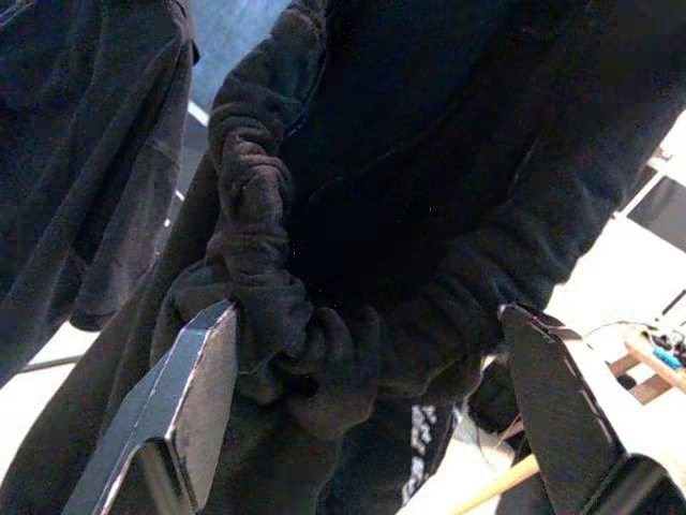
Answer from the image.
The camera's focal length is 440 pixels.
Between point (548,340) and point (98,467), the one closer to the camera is point (98,467).
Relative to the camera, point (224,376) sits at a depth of 93 millimeters.
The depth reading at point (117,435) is 67 millimeters.
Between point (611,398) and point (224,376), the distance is 74 millimeters.
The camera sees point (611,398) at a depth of 73 millimeters.
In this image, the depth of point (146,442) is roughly 63 millimeters.
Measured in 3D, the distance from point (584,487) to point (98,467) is 79 millimeters.
